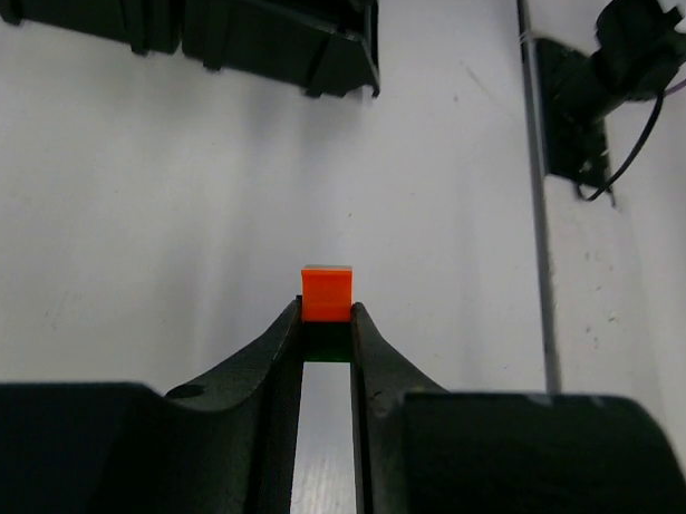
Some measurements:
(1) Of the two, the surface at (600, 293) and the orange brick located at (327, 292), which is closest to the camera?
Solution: The orange brick located at (327, 292)
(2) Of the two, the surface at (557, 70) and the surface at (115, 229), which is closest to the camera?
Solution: The surface at (115, 229)
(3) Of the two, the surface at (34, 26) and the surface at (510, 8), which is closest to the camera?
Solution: The surface at (34, 26)
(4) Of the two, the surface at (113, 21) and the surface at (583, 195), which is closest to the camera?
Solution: The surface at (113, 21)
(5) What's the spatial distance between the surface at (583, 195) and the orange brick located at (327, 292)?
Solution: 43.6 cm
